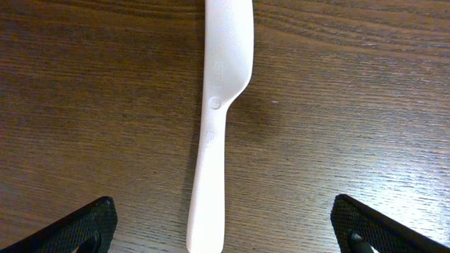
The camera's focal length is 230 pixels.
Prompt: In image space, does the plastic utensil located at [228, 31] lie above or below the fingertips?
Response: In the photo, the plastic utensil located at [228, 31] is above the fingertips.

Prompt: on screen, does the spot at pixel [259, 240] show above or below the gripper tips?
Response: The spot at pixel [259, 240] appears below the gripper tips in the photo.

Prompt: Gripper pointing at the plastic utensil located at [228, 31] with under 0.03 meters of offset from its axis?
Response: No.

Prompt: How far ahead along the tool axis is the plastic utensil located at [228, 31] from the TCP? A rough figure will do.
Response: The plastic utensil located at [228, 31] lies ahead of the gripper tips, along the gripper axis, by 4 centimeters.

